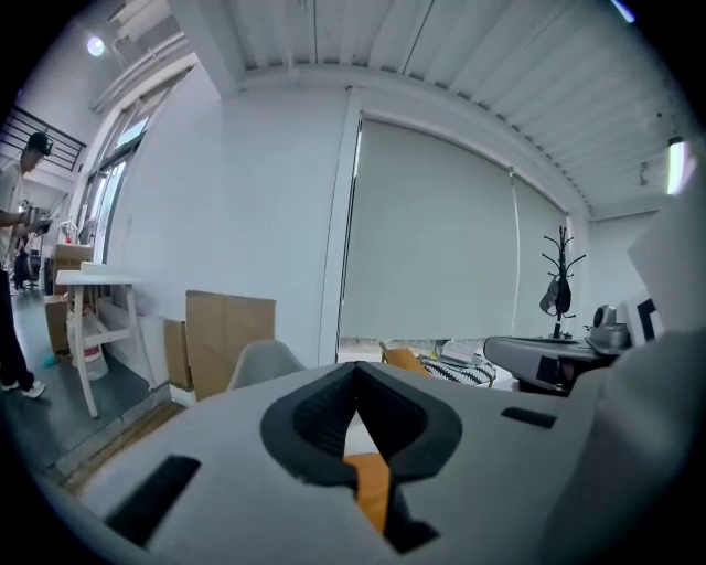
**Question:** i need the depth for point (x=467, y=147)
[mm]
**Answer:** 1150

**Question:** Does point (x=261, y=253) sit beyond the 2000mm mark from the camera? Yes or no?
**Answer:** no

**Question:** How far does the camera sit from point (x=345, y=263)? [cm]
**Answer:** 110.5

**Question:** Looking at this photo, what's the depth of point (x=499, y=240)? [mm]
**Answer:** 1224

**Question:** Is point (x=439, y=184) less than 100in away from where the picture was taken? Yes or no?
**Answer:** yes

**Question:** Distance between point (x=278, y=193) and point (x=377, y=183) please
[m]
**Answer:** 0.697

